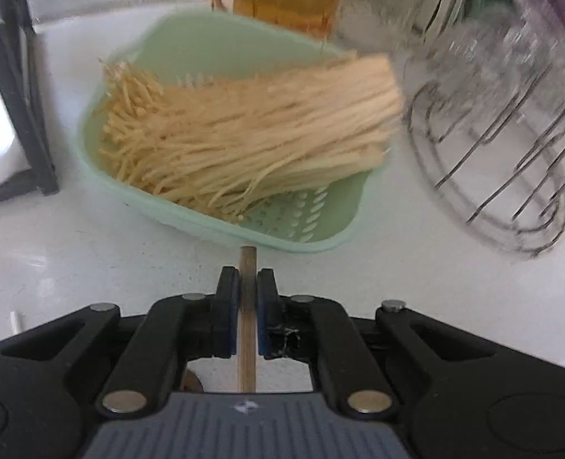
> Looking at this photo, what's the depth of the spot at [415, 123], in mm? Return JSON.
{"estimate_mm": 311}
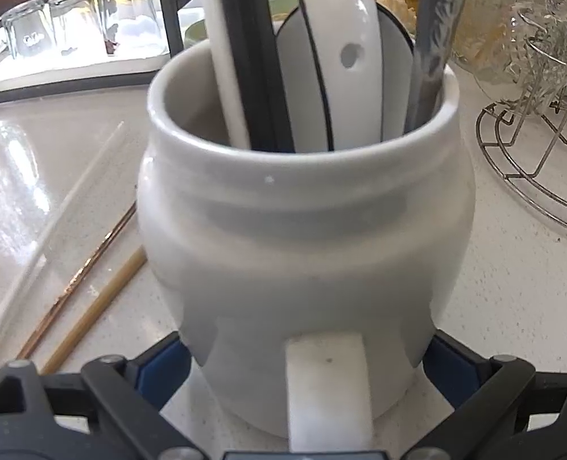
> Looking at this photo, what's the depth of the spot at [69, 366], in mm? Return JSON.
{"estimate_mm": 196}
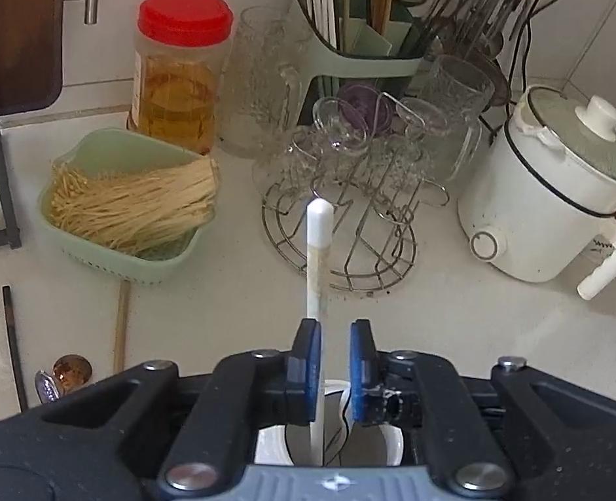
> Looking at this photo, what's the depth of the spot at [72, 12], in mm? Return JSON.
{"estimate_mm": 414}
